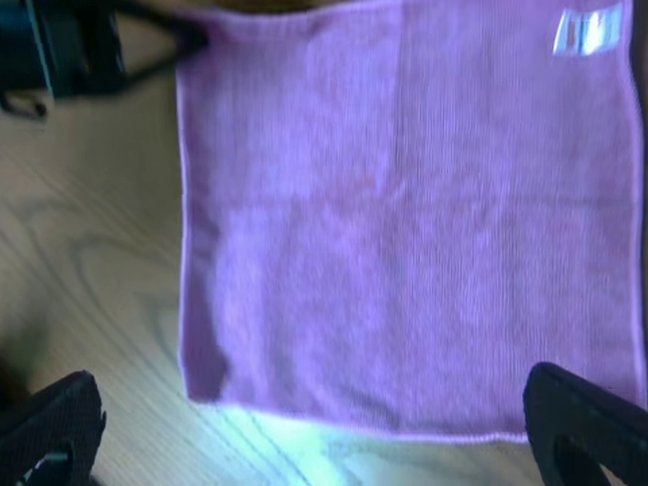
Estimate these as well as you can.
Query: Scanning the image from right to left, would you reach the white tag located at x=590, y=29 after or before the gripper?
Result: Before.
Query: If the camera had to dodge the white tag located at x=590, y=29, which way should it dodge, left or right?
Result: Left.
